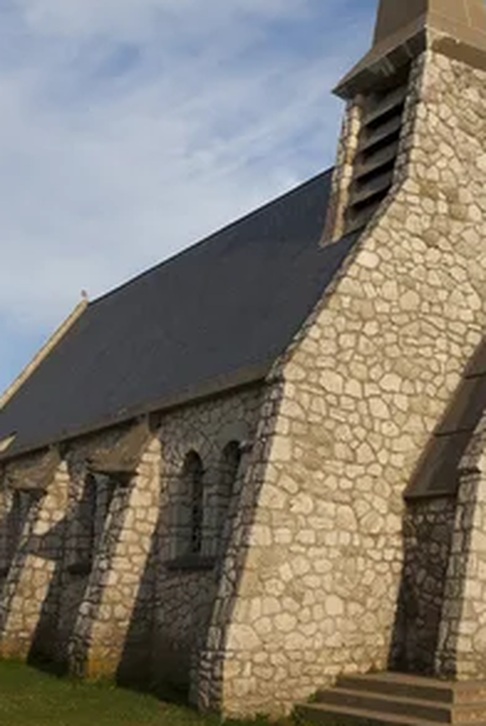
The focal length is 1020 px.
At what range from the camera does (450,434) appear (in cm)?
1468

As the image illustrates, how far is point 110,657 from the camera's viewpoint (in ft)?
53.9

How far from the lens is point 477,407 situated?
574 inches

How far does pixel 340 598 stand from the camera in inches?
544

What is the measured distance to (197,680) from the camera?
13.4 meters

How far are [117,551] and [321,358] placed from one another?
5.00 m

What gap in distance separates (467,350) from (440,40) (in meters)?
5.45

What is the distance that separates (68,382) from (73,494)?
5213 mm

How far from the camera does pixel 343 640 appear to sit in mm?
13730

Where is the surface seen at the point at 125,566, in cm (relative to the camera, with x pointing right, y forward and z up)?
(-183, 1660, -318)

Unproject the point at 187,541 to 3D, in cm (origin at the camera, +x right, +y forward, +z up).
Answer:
(-87, 1670, -283)

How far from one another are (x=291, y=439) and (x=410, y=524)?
231 cm

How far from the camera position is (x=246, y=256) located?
20.2m

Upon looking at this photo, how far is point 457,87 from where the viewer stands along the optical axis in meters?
16.9

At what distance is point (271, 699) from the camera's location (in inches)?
510

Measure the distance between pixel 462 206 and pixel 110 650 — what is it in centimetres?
895

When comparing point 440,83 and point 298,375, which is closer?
point 298,375

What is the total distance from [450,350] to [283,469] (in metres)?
3.64

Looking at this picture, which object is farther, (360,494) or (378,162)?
(378,162)

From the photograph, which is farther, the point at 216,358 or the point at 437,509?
the point at 216,358

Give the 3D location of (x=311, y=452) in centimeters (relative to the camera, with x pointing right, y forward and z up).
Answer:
(93, 1373, -118)
